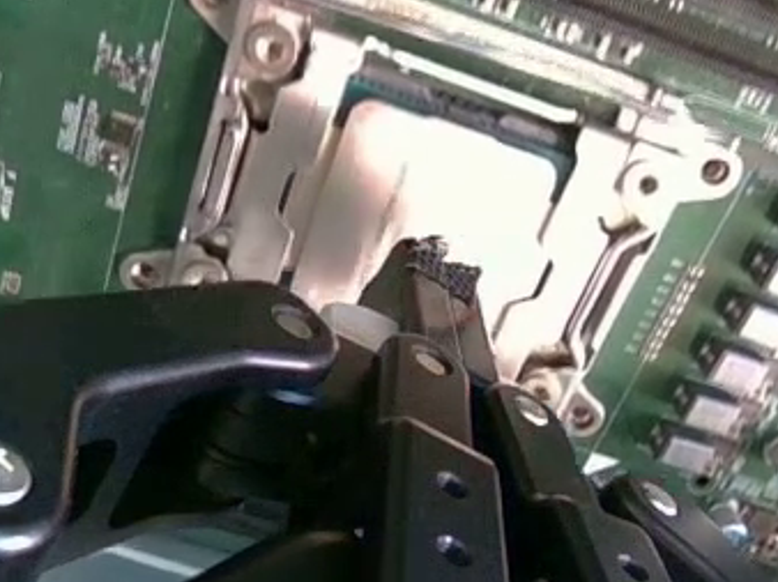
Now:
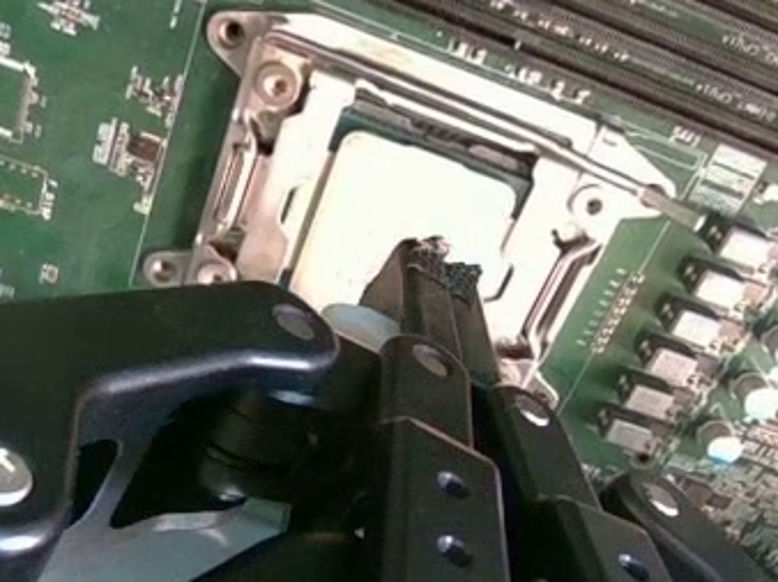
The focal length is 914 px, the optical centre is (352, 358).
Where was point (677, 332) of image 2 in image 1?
[745, 333]
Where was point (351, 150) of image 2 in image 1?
[359, 125]
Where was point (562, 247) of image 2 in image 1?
[610, 235]
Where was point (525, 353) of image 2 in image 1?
[567, 361]
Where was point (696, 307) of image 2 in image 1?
[765, 303]
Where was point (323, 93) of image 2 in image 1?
[326, 56]
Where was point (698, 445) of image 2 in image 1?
[767, 465]
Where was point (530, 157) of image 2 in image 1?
[571, 129]
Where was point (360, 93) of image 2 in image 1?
[369, 56]
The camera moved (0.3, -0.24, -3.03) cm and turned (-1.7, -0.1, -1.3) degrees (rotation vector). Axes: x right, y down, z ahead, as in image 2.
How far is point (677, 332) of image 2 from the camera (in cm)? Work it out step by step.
Match in image 1: (745, 333)
Lens distortion: small
Corrected for the turn = (745, 333) rotated by (1.7, 0.1, 1.3) degrees = (748, 315)
Disparity in x = 748 - 677 = 71 px
Pixels from centre = 748 - 352 = 396 px
Depth = (focal length * move right - pixels from centre * move ahead) / disparity = (914 * 0.3 - 396 * (-3.03)) / 71 = (274.2 - (-1199.88)) / 71 = 1474.08 / 71 = 20.8 cm
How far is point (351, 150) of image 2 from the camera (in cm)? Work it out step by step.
Match in image 1: (359, 125)
Lens distortion: small
Corrected for the turn = (359, 125) rotated by (1.7, 0.1, 1.3) degrees = (366, 96)
Disparity in y = 96 - 150 = -54 px
Pixels from centre = 96 - 358 = -262 px
Depth = (focal length * move down - pixels from centre * move ahead) / disparity = (914 * (-0.24) - (-262) * (-3.03)) / (-54) = (-219.36 - 793.86) / (-54) = -1013.22 / (-54) = 18.8 cm
